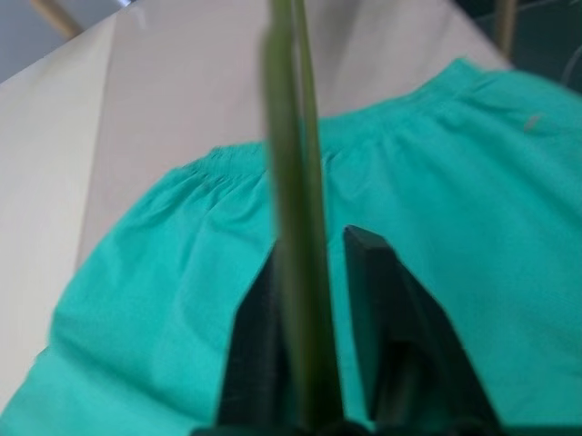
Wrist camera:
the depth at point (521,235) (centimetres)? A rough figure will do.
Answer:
17 cm.
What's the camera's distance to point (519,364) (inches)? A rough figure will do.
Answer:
Approximately 6 in.
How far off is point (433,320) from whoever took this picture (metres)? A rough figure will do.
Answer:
0.07 m or so.
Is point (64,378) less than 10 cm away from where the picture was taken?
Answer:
Nope.
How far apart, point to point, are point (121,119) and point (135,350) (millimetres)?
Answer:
About 283 mm.
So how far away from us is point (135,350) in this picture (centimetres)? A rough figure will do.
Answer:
Depth: 22 cm.
